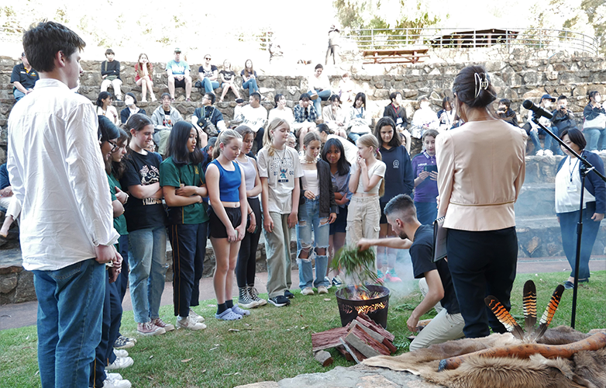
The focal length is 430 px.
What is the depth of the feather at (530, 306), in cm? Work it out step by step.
Edges: (528, 280), (529, 332)
Actual size ≈ 27.7 cm
Size in the image = sqrt((529 - 528)^2 + (332 - 280)^2) = 52 px
Distance from the camera = focal length * actual size / size in the image = 430 * 27.7 / 52 = 229.1 cm
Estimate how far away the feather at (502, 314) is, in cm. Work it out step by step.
Edges: (487, 296), (523, 339)
Actual size ≈ 28.8 cm
Size in the image = sqrt((523 - 487)^2 + (339 - 296)^2) = 56 px
Distance from the camera = focal length * actual size / size in the image = 430 * 28.8 / 56 = 221.1 cm
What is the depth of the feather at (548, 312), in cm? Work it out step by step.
Edges: (562, 285), (536, 340)
Actual size ≈ 31.5 cm
Size in the image = sqrt((562 - 536)^2 + (340 - 285)^2) = 61 px
Distance from the camera = focal length * actual size / size in the image = 430 * 31.5 / 61 = 222.0 cm
